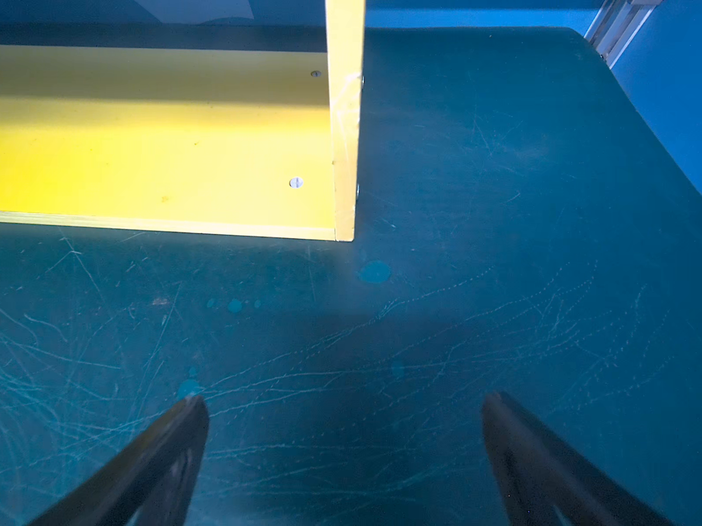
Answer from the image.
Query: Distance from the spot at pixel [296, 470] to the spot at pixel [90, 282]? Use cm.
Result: ~16.4 centimeters
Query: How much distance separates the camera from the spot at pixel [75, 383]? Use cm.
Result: ~15.2 centimeters
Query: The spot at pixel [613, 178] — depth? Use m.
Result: ~0.238 meters
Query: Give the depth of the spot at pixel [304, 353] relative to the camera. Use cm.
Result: ~16.5 centimeters
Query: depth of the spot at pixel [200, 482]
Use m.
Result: ~0.136 meters
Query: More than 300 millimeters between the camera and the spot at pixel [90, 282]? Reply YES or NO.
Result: NO
